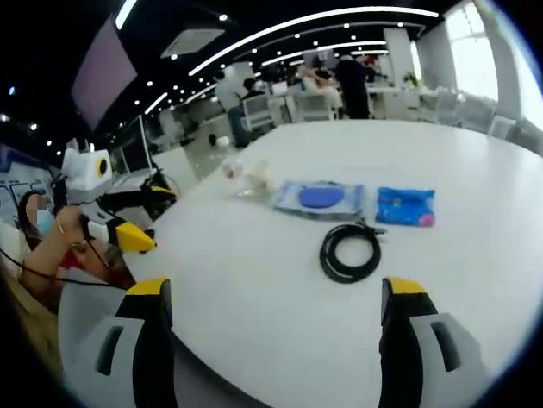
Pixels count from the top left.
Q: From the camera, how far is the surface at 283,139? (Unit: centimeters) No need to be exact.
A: Approximately 90 cm
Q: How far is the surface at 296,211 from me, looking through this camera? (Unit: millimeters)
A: Approximately 405 mm
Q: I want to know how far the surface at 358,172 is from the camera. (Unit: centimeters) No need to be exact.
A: Approximately 46 cm
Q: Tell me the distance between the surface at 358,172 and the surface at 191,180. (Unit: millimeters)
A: Approximately 2021 mm
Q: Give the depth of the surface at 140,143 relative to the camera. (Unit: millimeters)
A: Approximately 584 mm
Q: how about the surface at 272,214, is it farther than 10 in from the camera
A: Yes
